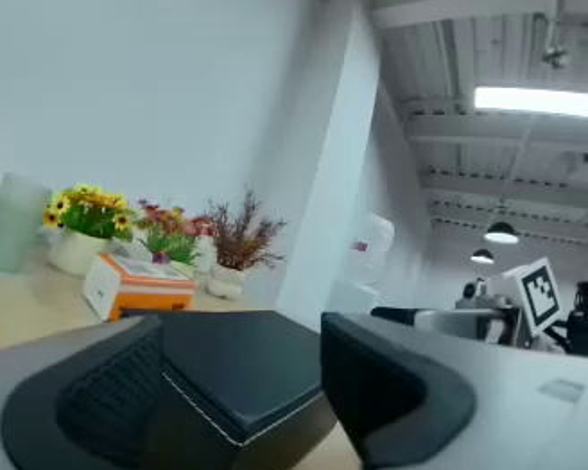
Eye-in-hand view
What's the z-distance of the surface at (x=269, y=20) from the camera, in m? Format: JSON Answer: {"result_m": 1.084}
What's the z-distance of the surface at (x=169, y=187) from the camera, in m? Format: JSON Answer: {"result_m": 0.893}
What's the depth of the surface at (x=289, y=174) in this frame, in m? Format: JSON Answer: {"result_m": 1.295}
Depth to the surface at (x=235, y=187), please. Answer in m. Format: JSON Answer: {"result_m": 1.154}
Can you tell if the surface at (x=223, y=226) is more than 1 m away from the camera? Format: JSON Answer: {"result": false}
closer to camera: the surface at (x=285, y=31) or the surface at (x=416, y=126)? Format: JSON Answer: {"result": "surface at (x=285, y=31)"}
